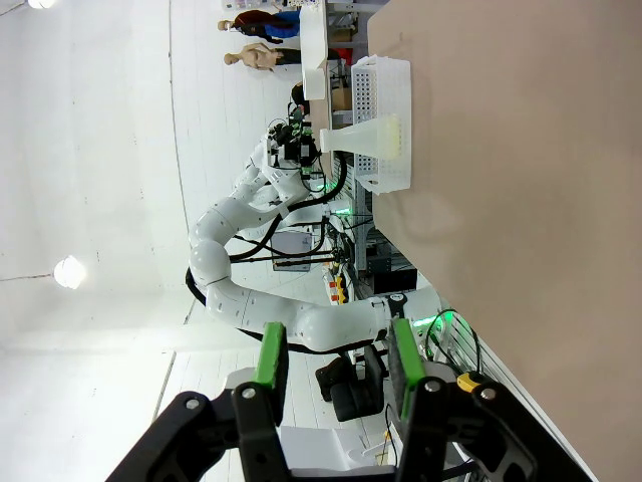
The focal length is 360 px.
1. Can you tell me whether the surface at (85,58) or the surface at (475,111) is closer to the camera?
The surface at (475,111)
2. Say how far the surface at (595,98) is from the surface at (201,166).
13.5 feet
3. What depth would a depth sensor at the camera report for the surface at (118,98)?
11.3 feet
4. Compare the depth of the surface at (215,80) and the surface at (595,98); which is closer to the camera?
The surface at (595,98)
